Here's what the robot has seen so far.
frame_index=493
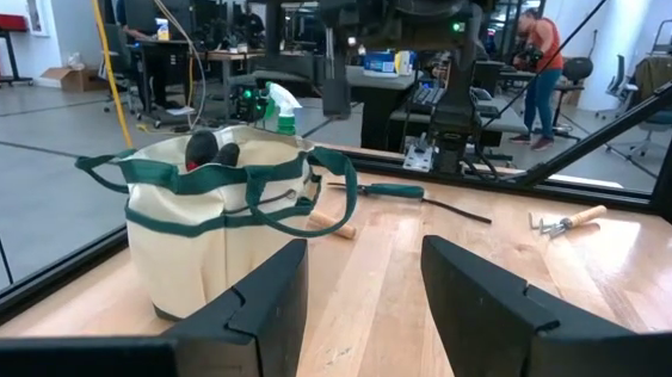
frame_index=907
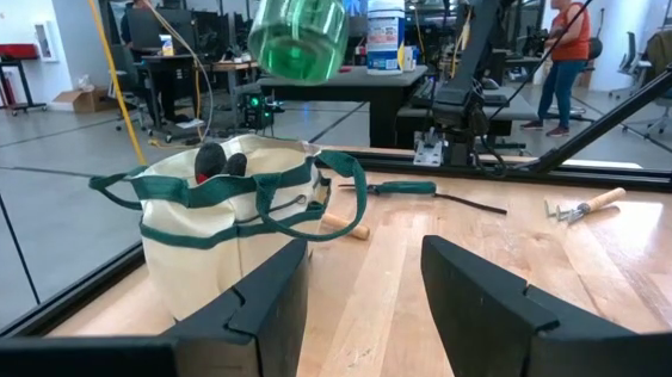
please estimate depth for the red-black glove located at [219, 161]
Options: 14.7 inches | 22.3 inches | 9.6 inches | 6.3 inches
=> 14.7 inches
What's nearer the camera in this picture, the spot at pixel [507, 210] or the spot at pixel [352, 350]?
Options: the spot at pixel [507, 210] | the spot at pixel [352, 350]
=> the spot at pixel [352, 350]
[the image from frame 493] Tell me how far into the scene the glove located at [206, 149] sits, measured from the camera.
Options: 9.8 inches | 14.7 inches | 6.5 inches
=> 14.7 inches
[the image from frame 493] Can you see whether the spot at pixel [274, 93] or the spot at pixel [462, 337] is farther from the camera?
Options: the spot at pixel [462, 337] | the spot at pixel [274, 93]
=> the spot at pixel [274, 93]
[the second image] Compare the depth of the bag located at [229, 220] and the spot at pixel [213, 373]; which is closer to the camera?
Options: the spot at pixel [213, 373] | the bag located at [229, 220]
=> the spot at pixel [213, 373]
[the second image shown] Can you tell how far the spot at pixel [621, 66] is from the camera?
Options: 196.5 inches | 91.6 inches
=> 196.5 inches
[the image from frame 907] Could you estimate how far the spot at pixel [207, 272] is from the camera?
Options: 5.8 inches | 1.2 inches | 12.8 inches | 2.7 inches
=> 12.8 inches
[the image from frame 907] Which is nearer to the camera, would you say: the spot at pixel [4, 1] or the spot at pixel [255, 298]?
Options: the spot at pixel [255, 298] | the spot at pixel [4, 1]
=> the spot at pixel [255, 298]
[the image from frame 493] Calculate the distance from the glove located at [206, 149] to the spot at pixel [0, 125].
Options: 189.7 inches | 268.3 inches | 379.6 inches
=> 189.7 inches
